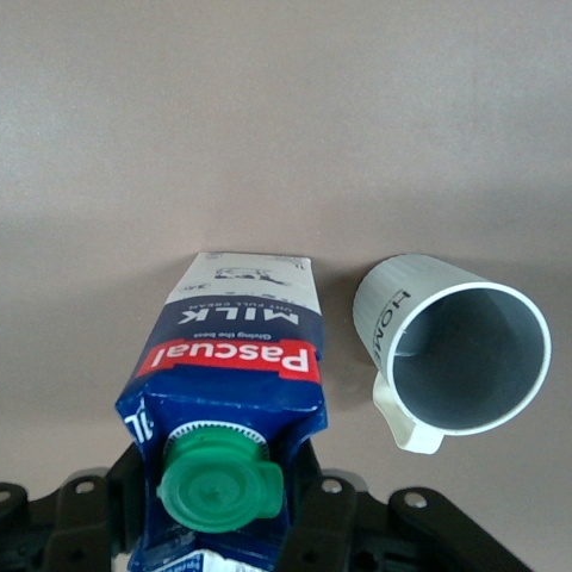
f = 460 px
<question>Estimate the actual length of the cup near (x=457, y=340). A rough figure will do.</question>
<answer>4 inches</answer>
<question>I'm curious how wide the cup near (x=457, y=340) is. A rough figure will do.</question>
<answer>3 inches</answer>
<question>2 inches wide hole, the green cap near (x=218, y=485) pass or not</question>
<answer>Yes</answer>
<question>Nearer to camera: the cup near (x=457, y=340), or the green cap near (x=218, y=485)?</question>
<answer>The green cap</answer>
